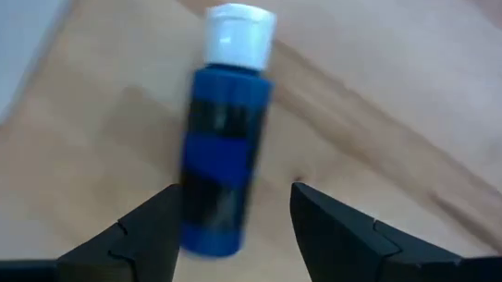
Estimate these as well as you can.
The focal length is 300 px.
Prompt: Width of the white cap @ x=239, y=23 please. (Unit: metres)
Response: 0.026 metres

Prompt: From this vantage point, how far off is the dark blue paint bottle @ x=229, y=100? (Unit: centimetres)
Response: 11.2 centimetres

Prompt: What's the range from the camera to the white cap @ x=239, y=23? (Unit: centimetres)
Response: 11.0 centimetres

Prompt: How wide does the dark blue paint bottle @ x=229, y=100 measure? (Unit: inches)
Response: 1.1 inches

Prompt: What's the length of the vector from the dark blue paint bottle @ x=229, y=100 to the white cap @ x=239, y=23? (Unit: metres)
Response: 0.028 metres

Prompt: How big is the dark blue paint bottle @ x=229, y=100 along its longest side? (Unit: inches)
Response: 3.9 inches

